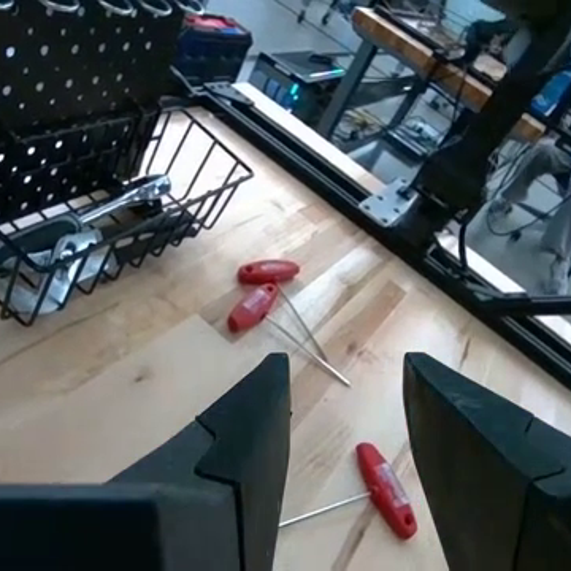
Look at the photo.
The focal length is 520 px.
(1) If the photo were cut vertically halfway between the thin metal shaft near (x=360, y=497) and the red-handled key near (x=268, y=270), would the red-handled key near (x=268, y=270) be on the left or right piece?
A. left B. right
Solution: A
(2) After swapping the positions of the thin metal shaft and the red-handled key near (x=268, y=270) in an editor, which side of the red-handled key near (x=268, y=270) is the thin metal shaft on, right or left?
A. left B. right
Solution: A
